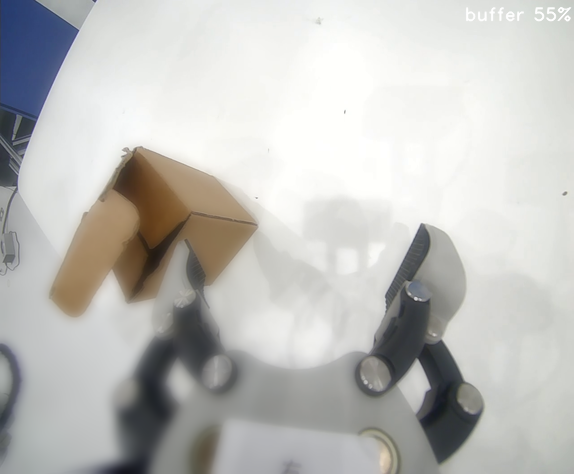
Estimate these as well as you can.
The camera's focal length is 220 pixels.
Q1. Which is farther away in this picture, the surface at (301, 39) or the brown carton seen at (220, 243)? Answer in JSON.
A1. {"result": "surface at (301, 39)"}

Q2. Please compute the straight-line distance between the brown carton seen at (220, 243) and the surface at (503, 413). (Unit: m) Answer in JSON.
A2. {"result_m": 0.234}

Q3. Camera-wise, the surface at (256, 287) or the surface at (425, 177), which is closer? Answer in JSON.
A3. {"result": "surface at (425, 177)"}

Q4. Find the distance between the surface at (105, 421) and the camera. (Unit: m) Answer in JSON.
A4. {"result_m": 0.247}

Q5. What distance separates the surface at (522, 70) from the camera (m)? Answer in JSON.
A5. {"result_m": 0.149}

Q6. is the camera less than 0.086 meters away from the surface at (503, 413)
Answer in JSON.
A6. {"result": false}

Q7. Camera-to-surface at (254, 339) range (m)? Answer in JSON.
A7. {"result_m": 0.193}

